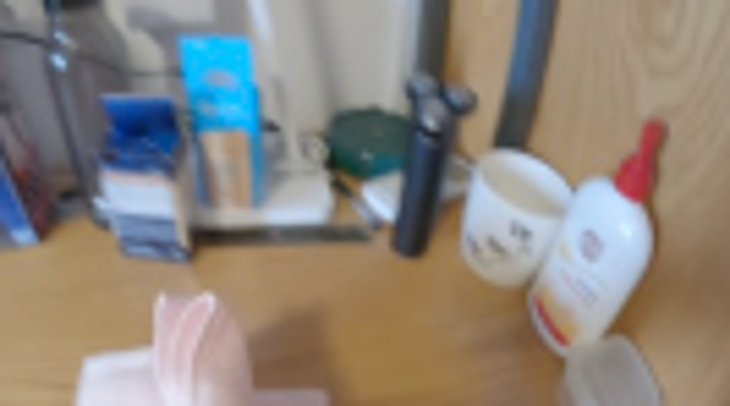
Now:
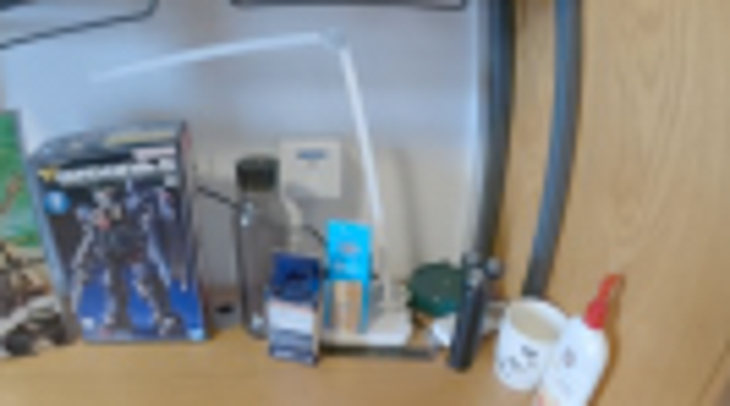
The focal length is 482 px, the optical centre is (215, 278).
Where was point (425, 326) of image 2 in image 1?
[353, 194]
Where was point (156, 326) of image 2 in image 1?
out of view
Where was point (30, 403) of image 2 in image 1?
out of view
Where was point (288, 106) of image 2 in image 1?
out of view
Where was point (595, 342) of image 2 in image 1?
[633, 222]
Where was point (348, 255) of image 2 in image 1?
[219, 89]
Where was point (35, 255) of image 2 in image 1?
out of view
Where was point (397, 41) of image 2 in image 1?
out of view
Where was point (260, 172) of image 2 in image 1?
out of view
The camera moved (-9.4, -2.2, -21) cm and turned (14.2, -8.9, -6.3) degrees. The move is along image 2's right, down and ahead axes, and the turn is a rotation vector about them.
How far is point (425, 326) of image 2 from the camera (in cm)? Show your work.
Match in image 1: (353, 194)
Lens distortion: too large to triangulate
Depth ~ 66.7 cm
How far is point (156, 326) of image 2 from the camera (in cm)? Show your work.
Match in image 1: out of view, so can't triangulate
Depth ~ 69.1 cm
